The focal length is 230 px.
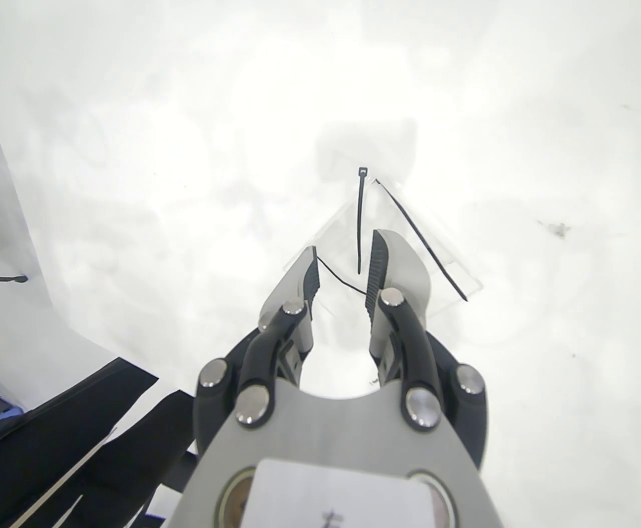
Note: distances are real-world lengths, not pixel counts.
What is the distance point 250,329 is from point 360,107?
0.239m

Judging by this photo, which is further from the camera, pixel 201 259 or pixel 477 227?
pixel 201 259

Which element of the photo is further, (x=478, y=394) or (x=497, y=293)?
(x=497, y=293)

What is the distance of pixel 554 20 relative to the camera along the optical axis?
0.112 metres

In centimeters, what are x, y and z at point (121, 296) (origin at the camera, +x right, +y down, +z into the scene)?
(-27.9, 6.3, 28.6)

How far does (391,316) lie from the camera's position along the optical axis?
0.079 metres

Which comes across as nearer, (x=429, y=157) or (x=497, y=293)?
(x=429, y=157)

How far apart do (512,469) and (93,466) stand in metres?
0.872

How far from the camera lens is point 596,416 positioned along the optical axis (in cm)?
18.3

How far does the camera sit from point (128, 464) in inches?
22.61

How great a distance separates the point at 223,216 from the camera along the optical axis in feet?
0.667

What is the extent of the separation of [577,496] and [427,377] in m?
0.337

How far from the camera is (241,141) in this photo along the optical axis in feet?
0.572

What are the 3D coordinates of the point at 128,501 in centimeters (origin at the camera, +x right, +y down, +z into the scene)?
(-51.9, 62.9, 53.9)

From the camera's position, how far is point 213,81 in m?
0.163

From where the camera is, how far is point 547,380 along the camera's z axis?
183 mm

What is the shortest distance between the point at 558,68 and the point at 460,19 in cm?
5.8

